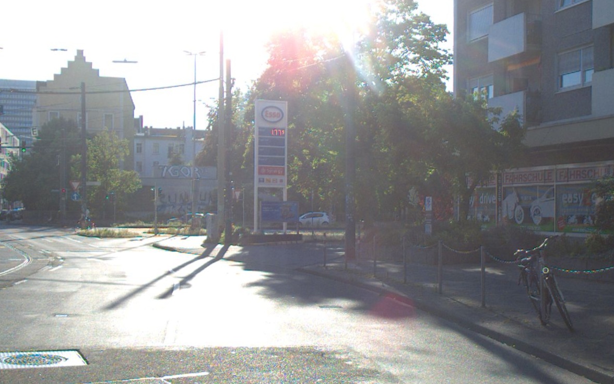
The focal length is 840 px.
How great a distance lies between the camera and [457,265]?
23.9m

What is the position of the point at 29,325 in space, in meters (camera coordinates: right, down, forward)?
(-3.67, 1.69, 11.37)

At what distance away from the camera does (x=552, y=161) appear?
97.7 feet

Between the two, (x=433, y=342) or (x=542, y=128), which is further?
(x=542, y=128)

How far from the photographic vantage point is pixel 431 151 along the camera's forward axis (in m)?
28.1

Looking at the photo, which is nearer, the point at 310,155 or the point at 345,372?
the point at 345,372

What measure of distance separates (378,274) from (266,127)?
26.4 m

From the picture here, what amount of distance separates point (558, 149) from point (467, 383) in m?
22.6

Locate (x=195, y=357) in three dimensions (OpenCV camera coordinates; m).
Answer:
(-1.19, 1.69, 9.07)

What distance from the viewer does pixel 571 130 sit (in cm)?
2641

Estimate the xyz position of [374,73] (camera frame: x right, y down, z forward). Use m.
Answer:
(4.39, -7.32, 54.71)

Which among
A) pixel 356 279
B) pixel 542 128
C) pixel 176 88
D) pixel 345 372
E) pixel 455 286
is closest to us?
pixel 345 372

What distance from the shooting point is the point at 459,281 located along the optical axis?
18.5 metres

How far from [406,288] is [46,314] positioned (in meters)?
7.37

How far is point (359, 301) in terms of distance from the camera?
15517 mm

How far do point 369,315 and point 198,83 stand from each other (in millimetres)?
28367

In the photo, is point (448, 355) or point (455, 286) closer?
point (448, 355)

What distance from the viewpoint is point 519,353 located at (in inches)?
375

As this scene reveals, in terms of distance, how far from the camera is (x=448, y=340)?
1055 centimetres

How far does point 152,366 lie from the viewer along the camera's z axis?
8501mm

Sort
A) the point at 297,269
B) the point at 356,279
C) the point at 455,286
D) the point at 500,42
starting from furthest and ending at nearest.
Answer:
the point at 500,42 → the point at 297,269 → the point at 356,279 → the point at 455,286

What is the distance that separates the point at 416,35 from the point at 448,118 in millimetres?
31096

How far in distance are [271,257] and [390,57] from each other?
25.5 m
